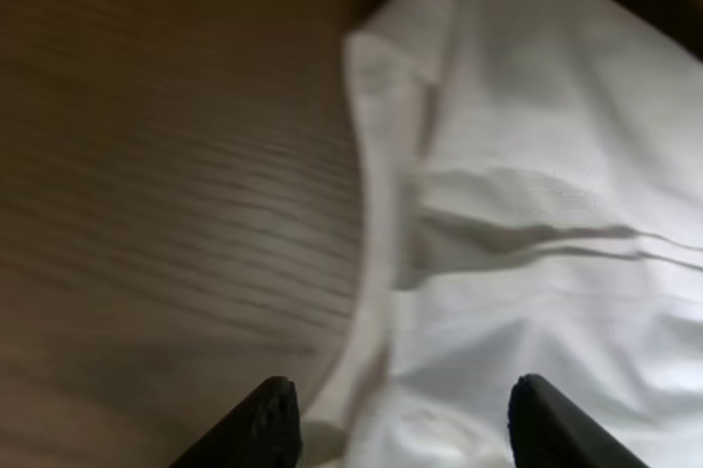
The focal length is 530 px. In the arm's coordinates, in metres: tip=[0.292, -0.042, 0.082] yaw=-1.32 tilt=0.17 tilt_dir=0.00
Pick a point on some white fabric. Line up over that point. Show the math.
White fabric: pixel (644, 233)
Where the gripper would land: (392, 237)
Offset right in the picture: about 0.090 m
Offset up in the picture: about 0.002 m
Picture right, in the arm's axes = (cos(yaw), sin(yaw)) = (cos(-1.32), sin(-1.32)) = (0.248, -0.969)
Picture up, in the arm's axes = (-sin(yaw), cos(yaw)) = (0.969, 0.248)
Move = offset right * picture right + offset up * picture up = 0.090 * (0.248, -0.969) + 0.002 * (0.969, 0.248) = (0.024, -0.087) m
Goal = tip + move = (0.292, -0.042) + (0.024, -0.087) = (0.316, -0.129) m
Length of the move = sqrt(0.024^2 + (-0.087)^2) = 0.090 m
Lined up already (within 0.02 m)? 0.090 >= 0.02, so no
